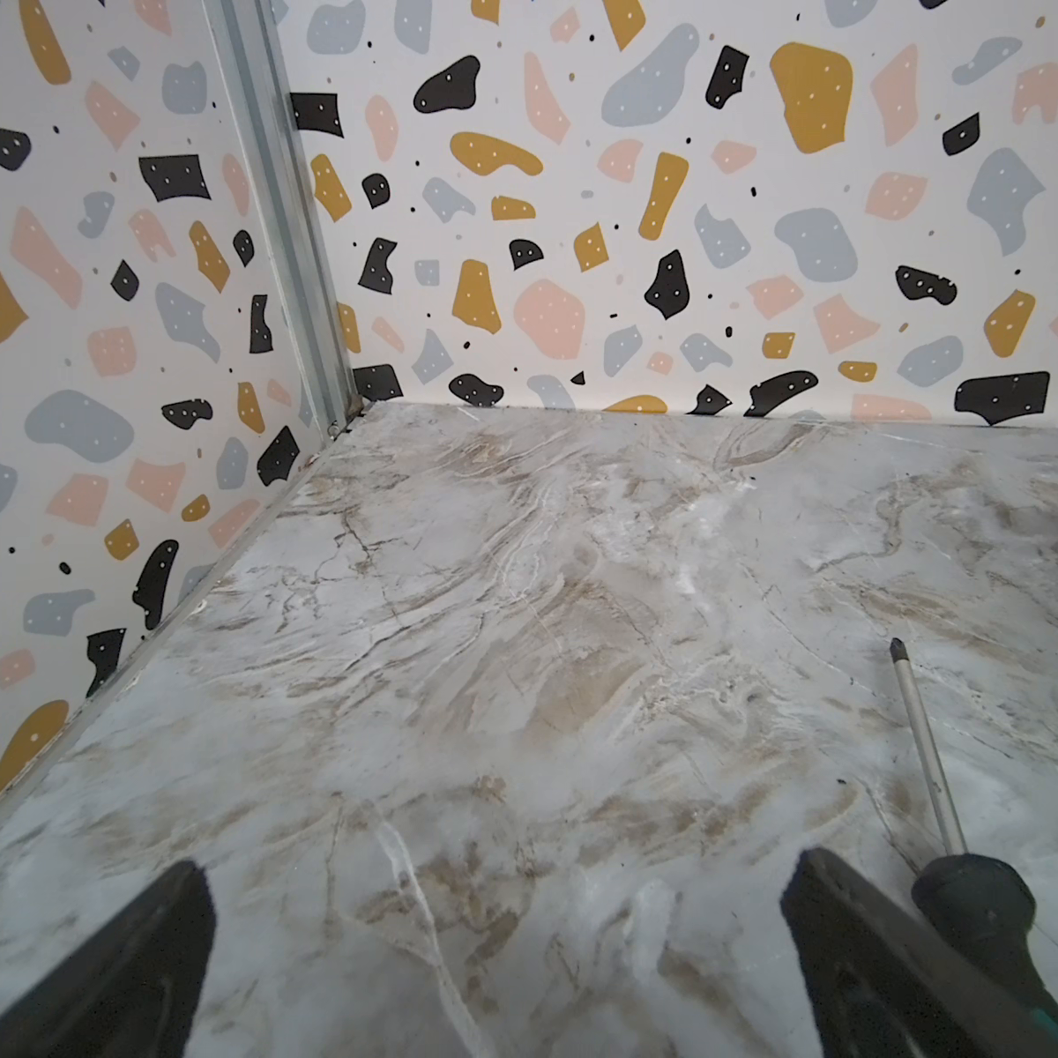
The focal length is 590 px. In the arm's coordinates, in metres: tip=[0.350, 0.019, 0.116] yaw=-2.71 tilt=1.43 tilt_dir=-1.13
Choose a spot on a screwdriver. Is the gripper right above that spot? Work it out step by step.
Screwdriver: at (971, 894)
Spot straight below the gripper: below the image
Gap right in the image ≈ 0.124 m
Gap up in the image ≈ 0.033 m
Image right, in the arm's axes = (cos(yaw), sin(yaw)) = (cos(-2.71), sin(-2.71)) = (-0.908, -0.418)
Image up, in the arm's axes = (-sin(yaw), cos(yaw)) = (0.418, -0.908)
Move = gap right * image right + gap up * image up = 0.124 * (-0.908, -0.418) + 0.033 * (0.418, -0.908) = (-0.099, -0.082) m
Target = tip + move = (0.350, 0.019) + (-0.099, -0.082) = (0.251, -0.063) m
Distance to move = sqrt((-0.099)^2 + (-0.082)^2) = 0.129 m
Lined up (within 0.02 m)? 0.129 >= 0.02, so no
